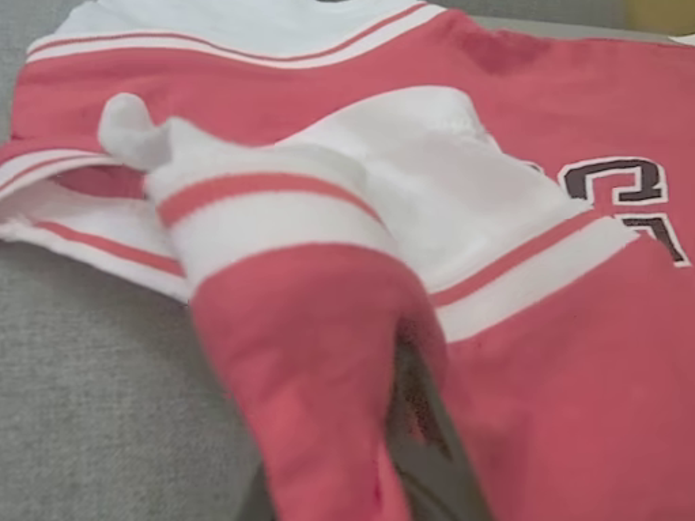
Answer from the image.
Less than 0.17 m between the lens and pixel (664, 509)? Yes.
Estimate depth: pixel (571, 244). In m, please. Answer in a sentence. Pixel (571, 244) is at a depth of 0.159 m.
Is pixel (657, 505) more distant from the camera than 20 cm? No.
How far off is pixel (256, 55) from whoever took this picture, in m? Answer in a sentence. The distance between the lens and pixel (256, 55) is 0.240 m.
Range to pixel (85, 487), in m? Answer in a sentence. From the viewpoint of this photo, pixel (85, 487) is 0.124 m away.
